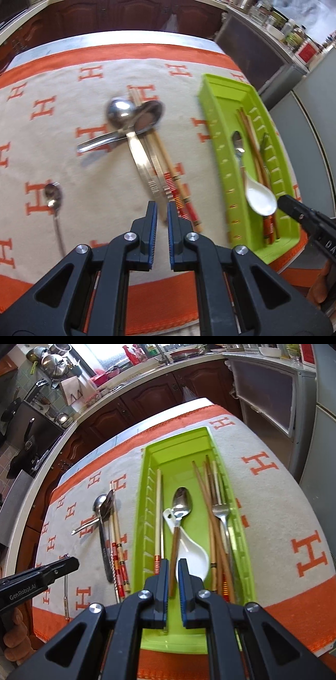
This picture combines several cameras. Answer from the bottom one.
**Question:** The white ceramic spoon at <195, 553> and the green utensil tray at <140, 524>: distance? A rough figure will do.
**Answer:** about 7cm

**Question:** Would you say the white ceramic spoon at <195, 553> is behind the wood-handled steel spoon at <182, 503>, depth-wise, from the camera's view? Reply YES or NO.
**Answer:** NO

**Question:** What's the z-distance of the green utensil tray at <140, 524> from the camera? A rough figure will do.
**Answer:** about 19cm

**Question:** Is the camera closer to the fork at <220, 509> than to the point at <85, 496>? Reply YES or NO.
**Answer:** YES

